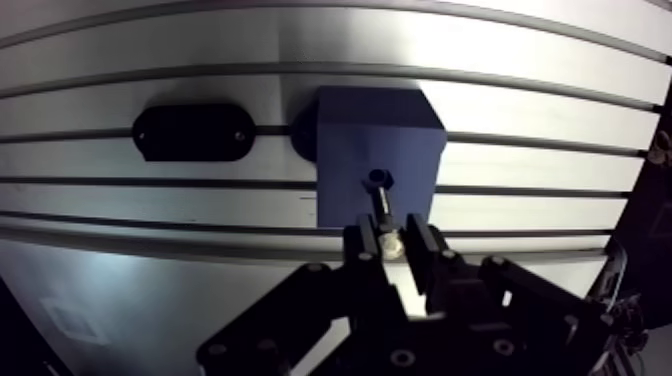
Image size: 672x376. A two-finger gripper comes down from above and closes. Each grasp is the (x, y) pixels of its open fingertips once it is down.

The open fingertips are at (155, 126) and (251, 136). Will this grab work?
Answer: No

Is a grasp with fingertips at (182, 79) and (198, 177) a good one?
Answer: Yes

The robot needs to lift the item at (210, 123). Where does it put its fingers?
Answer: [[187, 94], [198, 165]]

